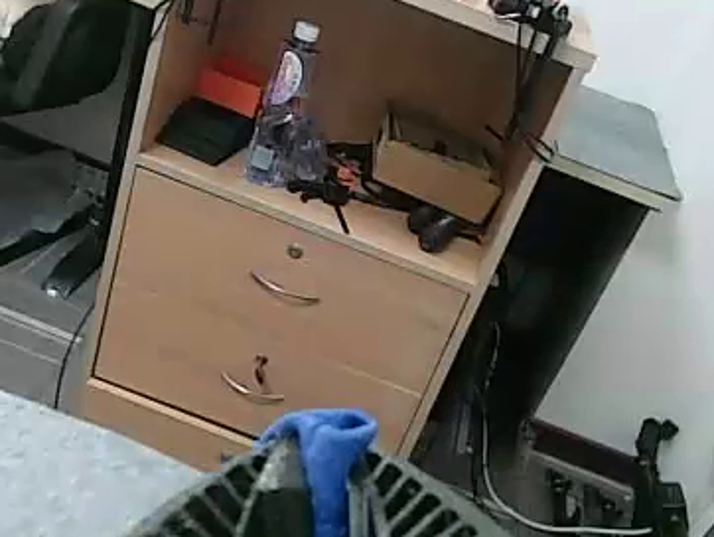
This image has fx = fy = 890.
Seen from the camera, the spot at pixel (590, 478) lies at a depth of 197.3 centimeters.
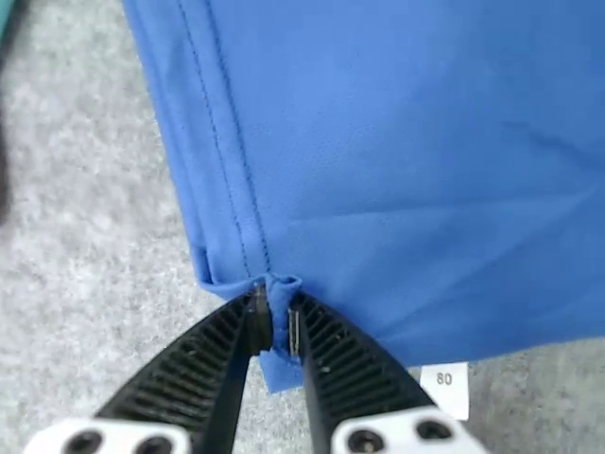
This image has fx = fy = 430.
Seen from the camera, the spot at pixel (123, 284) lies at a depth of 15.0 centimeters.
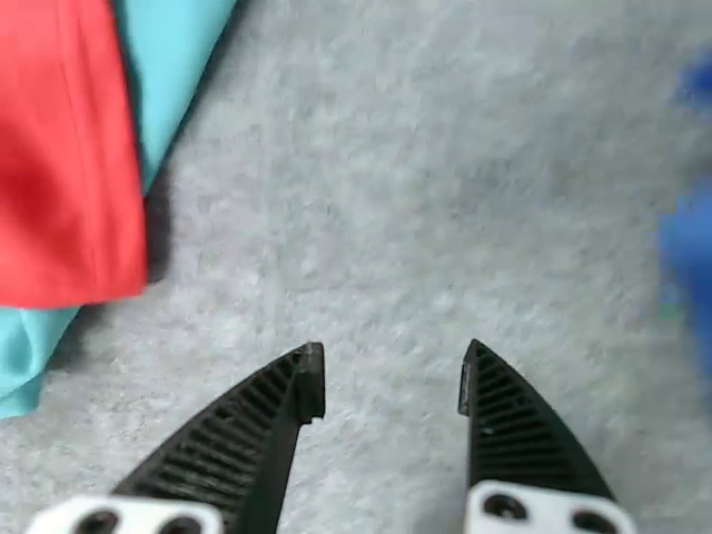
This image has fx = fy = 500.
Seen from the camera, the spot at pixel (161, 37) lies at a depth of 16.4 centimeters.
